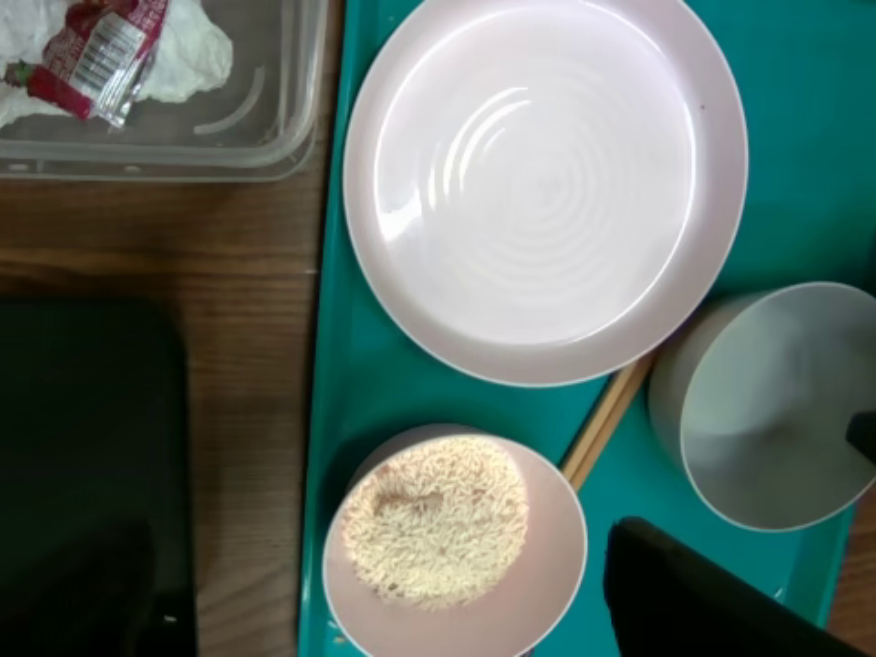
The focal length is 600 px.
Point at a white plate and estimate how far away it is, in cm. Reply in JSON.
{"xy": [546, 146], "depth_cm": 27.3}
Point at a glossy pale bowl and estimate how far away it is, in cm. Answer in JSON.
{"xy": [785, 362], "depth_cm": 31.6}
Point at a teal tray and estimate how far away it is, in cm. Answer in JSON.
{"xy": [845, 64], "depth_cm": 28.8}
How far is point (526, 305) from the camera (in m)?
0.29
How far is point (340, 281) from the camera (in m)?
0.27
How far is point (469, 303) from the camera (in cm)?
28.1
